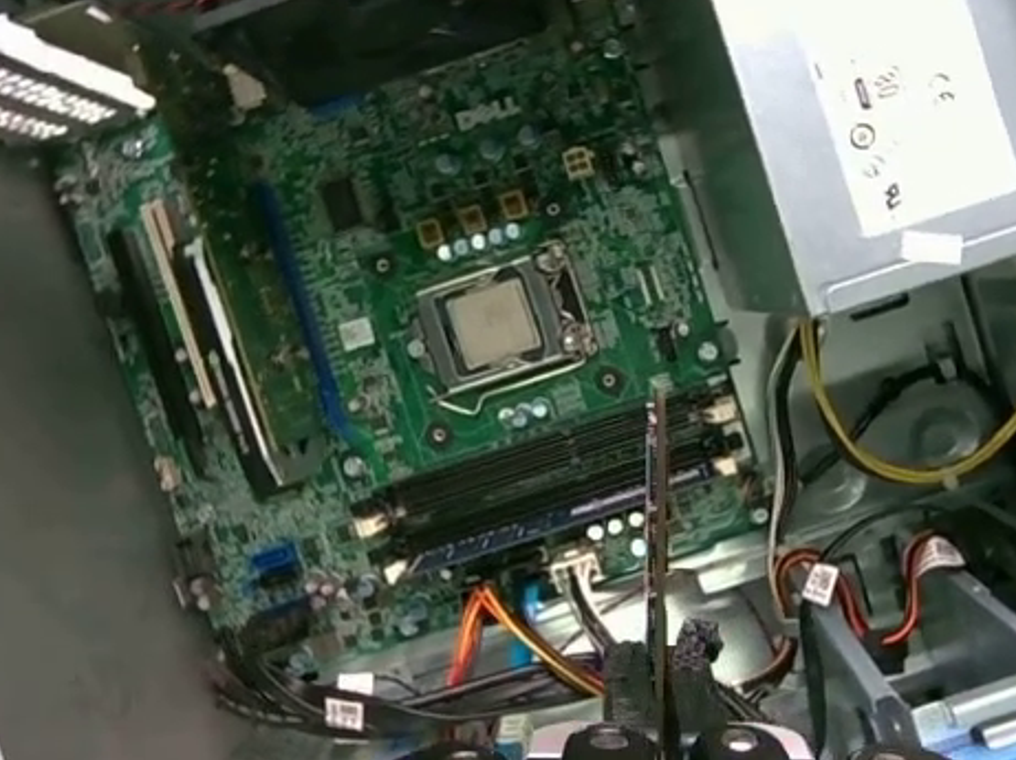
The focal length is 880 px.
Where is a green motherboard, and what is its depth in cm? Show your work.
Position in the image: (444, 263)
Endpoints: (144, 421), (691, 251)
Span in the image = √((691 − 144)² + (421 − 251)²) = 573 px
Physical span ≈ 24.2 cm
Distance = focal length × physical span ÷ span in the image = 880 × 24.2 ÷ 573 = 37.2 cm
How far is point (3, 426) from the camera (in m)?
0.293
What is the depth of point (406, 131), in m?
0.364
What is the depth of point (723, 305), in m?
0.377
